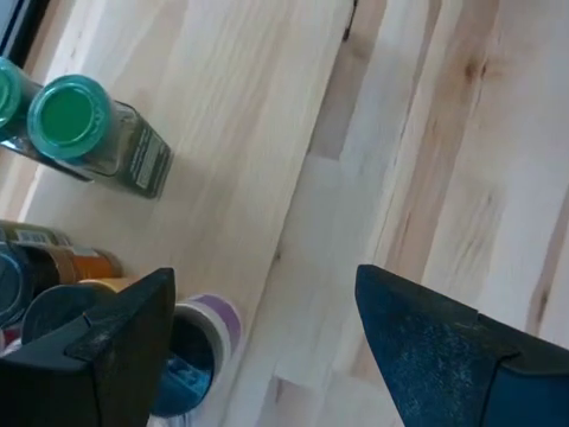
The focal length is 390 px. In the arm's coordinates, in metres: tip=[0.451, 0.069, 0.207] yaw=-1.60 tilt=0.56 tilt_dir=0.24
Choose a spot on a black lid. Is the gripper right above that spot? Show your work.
Black lid: pixel (63, 303)
Where the gripper would land: (283, 289)
Error right in the image ≈ -0.094 m
Error up in the image ≈ -0.007 m
Image right, in the arm's axes = (cos(yaw), sin(yaw)) = (cos(-1.60), sin(-1.60)) = (-0.029, -1.000)
Image up, in the arm's axes = (-sin(yaw), cos(yaw)) = (1.000, -0.029)
Move = error right · image right + error up · image up = -0.094 · (-0.029, -1.000) + (-0.007) · (1.000, -0.029) = (-0.004, 0.094) m
Target = tip + move = (0.451, 0.069) + (-0.004, 0.094) = (0.447, 0.163) m
Distance to move = √((-0.004)² + 0.094²) = 0.094 m
Lined up (within 0.02 m)? 0.094 ≥ 0.02, so no
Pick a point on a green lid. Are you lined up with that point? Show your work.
Green lid: pixel (71, 114)
Where the gripper would land: (283, 289)
Error right in the image ≈ -0.097 m
Error up in the image ≈ 0.084 m
Image right, in the arm's axes = (cos(yaw), sin(yaw)) = (cos(-1.60), sin(-1.60)) = (-0.029, -1.000)
Image up, in the arm's axes = (-sin(yaw), cos(yaw)) = (1.000, -0.029)
Move = error right · image right + error up · image up = -0.097 · (-0.029, -1.000) + 0.084 · (1.000, -0.029) = (0.087, 0.095) m
Target = tip + move = (0.451, 0.069) + (0.087, 0.095) = (0.538, 0.164) m
Distance to move = √(0.087² + 0.095²) = 0.129 m
Lined up (within 0.02 m)? 0.129 ≥ 0.02, so no
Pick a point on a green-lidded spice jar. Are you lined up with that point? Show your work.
Green-lidded spice jar: pixel (89, 131)
Where the gripper would land: (283, 289)
Error right in the image ≈ -0.088 m
Error up in the image ≈ 0.075 m
Image right, in the arm's axes = (cos(yaw), sin(yaw)) = (cos(-1.60), sin(-1.60)) = (-0.029, -1.000)
Image up, in the arm's axes = (-sin(yaw), cos(yaw)) = (1.000, -0.029)
Move = error right · image right + error up · image up = -0.088 · (-0.029, -1.000) + 0.075 · (1.000, -0.029) = (0.078, 0.086) m
Target = tip + move = (0.451, 0.069) + (0.078, 0.086) = (0.529, 0.155) m
Distance to move = √(0.078² + 0.086²) = 0.116 m
Lined up (within 0.02 m)? 0.116 ≥ 0.02, so no
